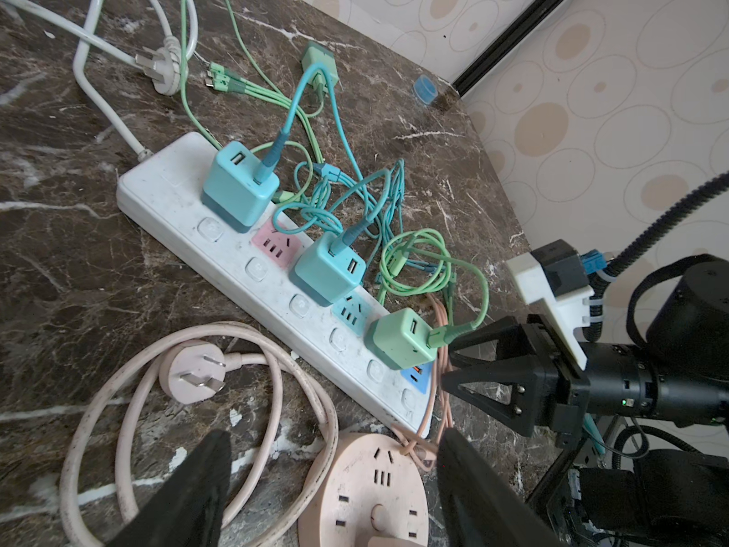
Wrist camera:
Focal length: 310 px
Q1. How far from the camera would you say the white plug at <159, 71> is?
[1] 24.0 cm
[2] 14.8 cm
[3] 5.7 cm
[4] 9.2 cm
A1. [1] 24.0 cm

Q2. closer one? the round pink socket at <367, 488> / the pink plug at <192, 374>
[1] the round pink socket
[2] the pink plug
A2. [2] the pink plug

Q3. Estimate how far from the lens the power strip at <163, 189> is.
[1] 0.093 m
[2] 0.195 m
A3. [2] 0.195 m

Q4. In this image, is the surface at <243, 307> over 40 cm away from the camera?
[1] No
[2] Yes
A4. [1] No

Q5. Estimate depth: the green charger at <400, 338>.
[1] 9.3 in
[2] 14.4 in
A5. [1] 9.3 in

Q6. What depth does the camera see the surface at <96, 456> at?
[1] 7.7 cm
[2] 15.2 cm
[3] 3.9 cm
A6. [2] 15.2 cm

